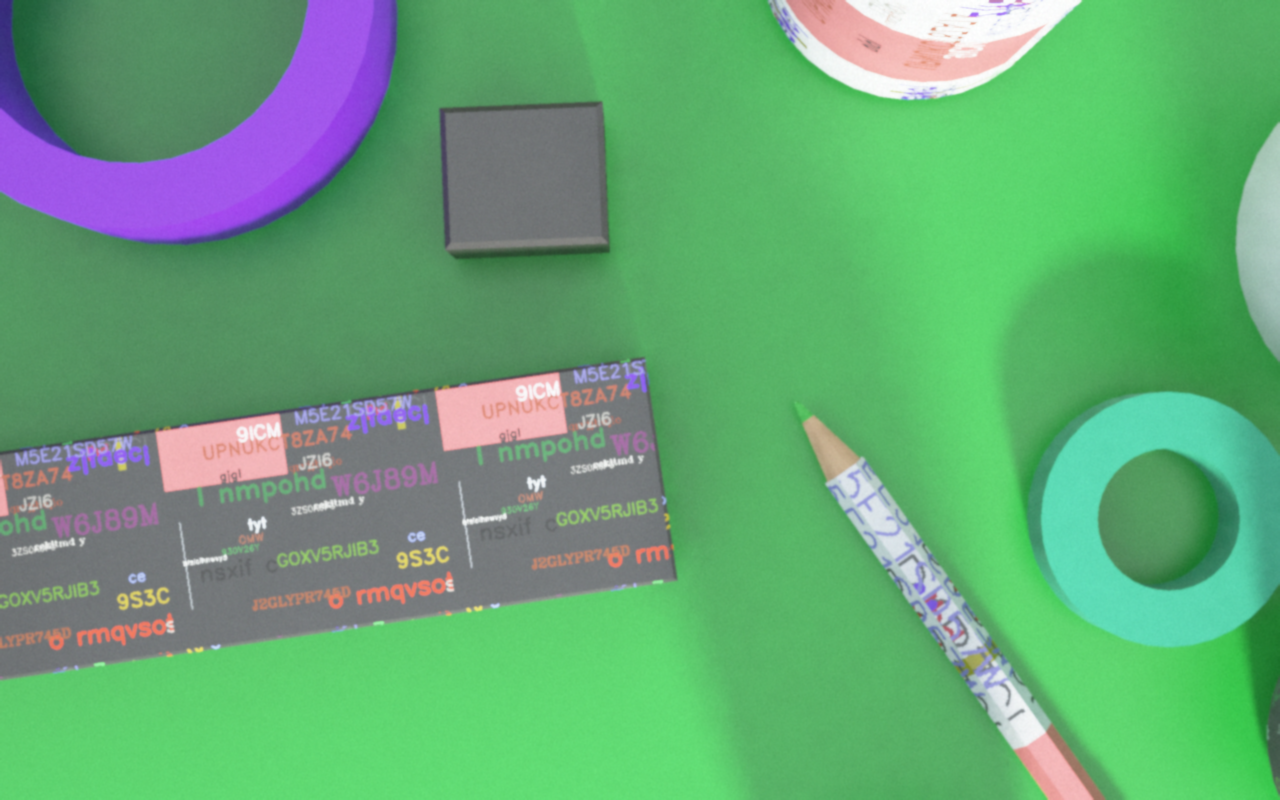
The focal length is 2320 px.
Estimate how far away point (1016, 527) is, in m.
0.540
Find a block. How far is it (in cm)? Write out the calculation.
Pixel: (524, 180)
Endpoints: (442, 183), (606, 177)
Apparent size = √((606 − 442)² + (183 − 177)²) = 164 px
Real size ≈ 3.6 cm
Depth = focal length × real size ÷ apparent size = 2320 × 3.6 ÷ 164 = 50.9 cm
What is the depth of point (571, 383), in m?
0.501
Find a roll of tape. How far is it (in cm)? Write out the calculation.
Pixel: (1232, 553)
Endpoints: (1153, 392), (1153, 645)
Apparent size = 645 − 392 = 253 px
Real size ≈ 5.7 cm
Depth = focal length × real size ÷ apparent size = 2320 × 5.7 ÷ 253 = 52.3 cm
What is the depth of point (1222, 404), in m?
0.521
